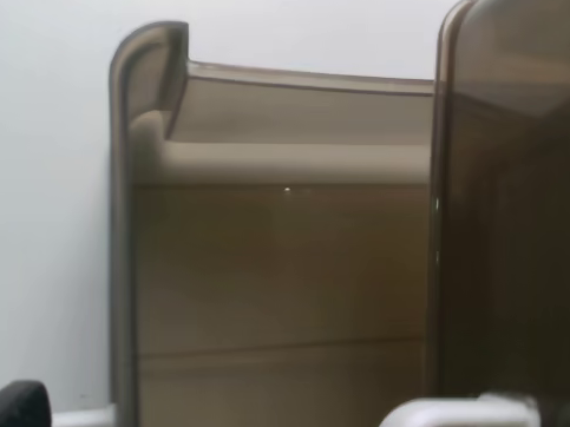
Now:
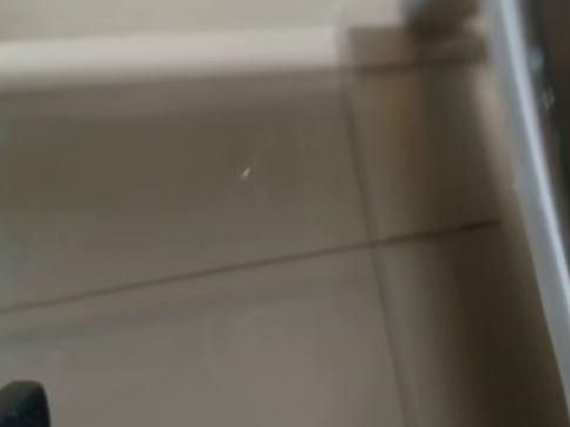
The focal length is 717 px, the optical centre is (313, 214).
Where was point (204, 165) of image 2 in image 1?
[342, 250]
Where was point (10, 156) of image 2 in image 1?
[198, 228]
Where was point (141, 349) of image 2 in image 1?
[275, 396]
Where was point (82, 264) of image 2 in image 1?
[239, 321]
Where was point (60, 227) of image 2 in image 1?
[227, 289]
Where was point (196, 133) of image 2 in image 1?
[339, 223]
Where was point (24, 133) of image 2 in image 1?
[210, 211]
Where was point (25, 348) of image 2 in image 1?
[190, 383]
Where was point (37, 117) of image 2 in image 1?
[221, 199]
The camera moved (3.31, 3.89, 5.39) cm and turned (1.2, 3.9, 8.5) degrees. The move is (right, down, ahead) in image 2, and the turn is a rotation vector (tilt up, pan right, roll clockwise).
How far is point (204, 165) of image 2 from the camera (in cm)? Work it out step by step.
In image 1: (342, 250)
Lens distortion: small
With the camera's turn undone = (342, 250) rotated by (-1.2, -3.9, -8.5) degrees = (299, 264)
Shift in y = 264 - 165 = 99 px
Pixels from centre = 264 - 214 = 50 px
Depth = (focal length × move down - pixels from centre × move ahead) / shift = (717 × 3.89 - 50 × 5.39) / 99 = (2789.13 - 269.5) / 99 = 2519.63 / 99 = 25.5 cm
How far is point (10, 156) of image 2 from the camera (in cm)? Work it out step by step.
In image 1: (198, 228)
Lens distortion: small
With the camera's turn undone = (198, 228) rotated by (-1.2, -3.9, -8.5) degrees = (152, 264)
Shift in x = 152 - 10 = 142 px
Pixels from centre = 152 - 313 = -161 px
Depth = (focal length × move right - pixels from centre × move ahead) / shift = (717 × 3.31 - (-161) × 5.39) / 142 = (2373.27 - (-867.79)) / 142 = 3241.06 / 142 = 22.8 cm
